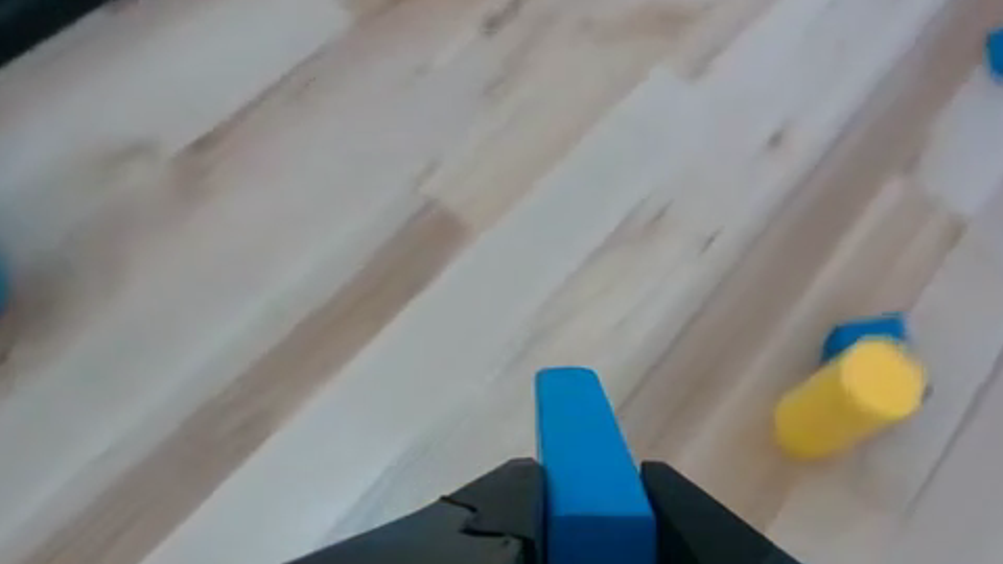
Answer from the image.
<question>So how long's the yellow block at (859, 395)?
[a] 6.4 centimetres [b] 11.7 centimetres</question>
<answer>[a]</answer>
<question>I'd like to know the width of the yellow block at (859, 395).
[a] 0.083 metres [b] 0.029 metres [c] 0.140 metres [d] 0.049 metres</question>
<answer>[b]</answer>
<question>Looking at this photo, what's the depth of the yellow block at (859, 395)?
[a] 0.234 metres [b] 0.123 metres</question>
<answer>[a]</answer>
